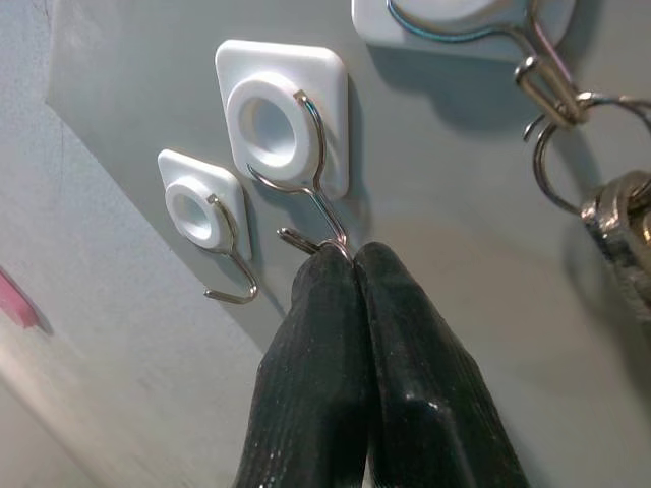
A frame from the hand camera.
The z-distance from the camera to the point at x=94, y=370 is 46.7 cm.
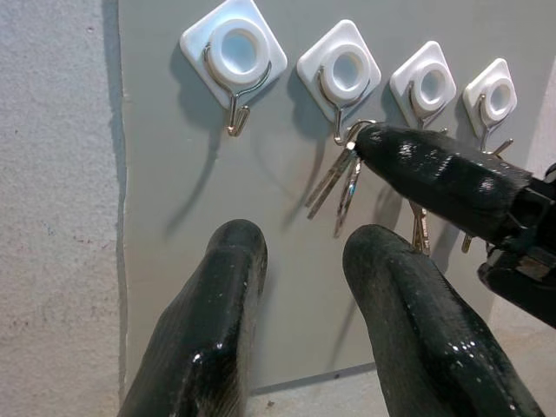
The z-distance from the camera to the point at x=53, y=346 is 17.5 cm.
